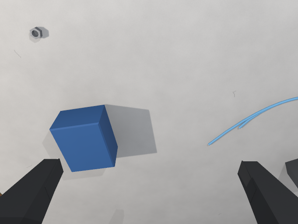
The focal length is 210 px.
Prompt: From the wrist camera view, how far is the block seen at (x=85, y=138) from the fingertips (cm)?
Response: About 14.1 centimetres from the block seen at (x=85, y=138).

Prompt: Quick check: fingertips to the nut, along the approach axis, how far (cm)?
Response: 13.4 centimetres forward.

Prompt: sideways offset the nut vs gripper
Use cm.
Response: Roughly 11.7 centimetres left.

